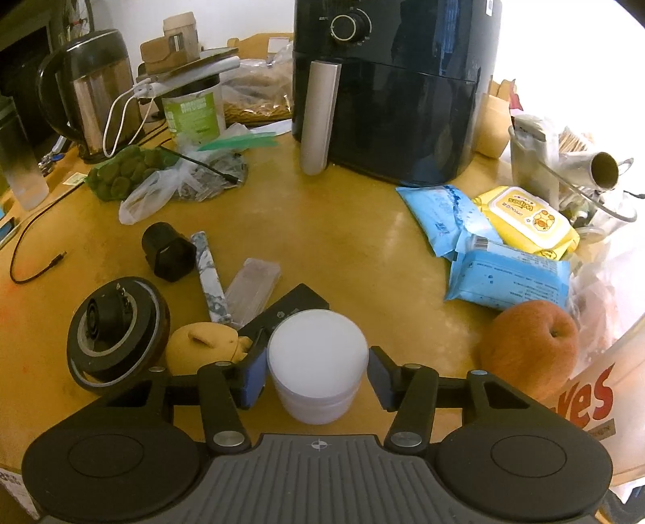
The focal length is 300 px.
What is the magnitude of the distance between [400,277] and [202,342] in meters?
0.18

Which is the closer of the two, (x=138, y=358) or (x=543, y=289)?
(x=138, y=358)

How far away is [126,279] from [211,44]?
3.430 feet

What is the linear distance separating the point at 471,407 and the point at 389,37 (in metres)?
0.32

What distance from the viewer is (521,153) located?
0.28 m

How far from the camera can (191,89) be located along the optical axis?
1.137 feet

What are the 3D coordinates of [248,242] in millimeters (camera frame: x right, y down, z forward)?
(-70, -38, 291)

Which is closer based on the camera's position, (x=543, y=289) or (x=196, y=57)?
(x=543, y=289)

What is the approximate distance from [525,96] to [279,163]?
0.47 metres

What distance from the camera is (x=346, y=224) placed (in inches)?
12.19

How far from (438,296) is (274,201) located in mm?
205

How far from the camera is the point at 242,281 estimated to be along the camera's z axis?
0.25 meters

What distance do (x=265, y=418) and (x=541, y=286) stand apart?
0.25 m

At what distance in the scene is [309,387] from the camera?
12.4 centimetres

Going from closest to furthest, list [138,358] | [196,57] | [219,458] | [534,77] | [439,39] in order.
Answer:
[219,458]
[138,358]
[439,39]
[196,57]
[534,77]

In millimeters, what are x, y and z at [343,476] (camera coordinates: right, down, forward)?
(4, 36, 47)

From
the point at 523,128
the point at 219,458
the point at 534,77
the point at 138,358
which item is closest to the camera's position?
the point at 219,458

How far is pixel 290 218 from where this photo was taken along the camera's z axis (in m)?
0.31

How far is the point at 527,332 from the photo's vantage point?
164 mm

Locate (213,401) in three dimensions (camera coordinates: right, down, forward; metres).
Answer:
(-0.028, 0.032, 0.072)

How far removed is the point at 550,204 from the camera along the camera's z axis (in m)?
0.27

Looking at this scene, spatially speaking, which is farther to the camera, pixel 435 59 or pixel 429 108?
pixel 429 108

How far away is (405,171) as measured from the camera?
33.7 centimetres
